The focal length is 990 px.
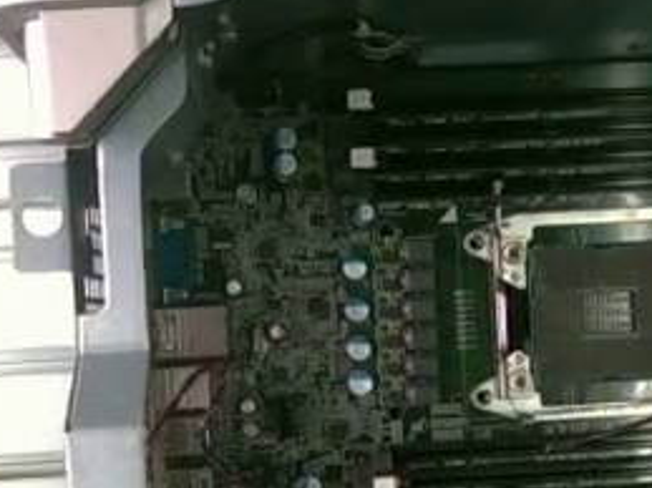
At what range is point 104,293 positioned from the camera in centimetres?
22.4

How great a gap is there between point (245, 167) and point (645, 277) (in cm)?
15.1

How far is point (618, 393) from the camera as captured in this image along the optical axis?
0.36 meters

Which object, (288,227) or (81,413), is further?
(288,227)

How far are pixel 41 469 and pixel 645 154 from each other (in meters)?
0.25

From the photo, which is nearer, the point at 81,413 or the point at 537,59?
the point at 81,413

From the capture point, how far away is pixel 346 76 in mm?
357

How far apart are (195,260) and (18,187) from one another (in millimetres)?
134

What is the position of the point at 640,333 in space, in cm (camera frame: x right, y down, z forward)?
(11.5, 3.3, 36.0)

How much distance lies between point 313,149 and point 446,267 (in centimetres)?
6.4

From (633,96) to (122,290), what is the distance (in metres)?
0.22

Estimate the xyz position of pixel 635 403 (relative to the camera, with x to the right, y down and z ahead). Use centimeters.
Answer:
(11.3, 5.9, 35.9)

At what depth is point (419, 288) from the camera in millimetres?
357

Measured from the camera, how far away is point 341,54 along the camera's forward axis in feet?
1.11

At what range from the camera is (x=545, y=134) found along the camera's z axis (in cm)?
36.4

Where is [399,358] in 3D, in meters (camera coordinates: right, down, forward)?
(0.026, 0.042, 0.358)

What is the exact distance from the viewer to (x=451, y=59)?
1.177ft

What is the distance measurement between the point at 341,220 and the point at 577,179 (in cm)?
8.7

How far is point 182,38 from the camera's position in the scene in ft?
0.76

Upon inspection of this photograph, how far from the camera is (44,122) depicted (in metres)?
0.22
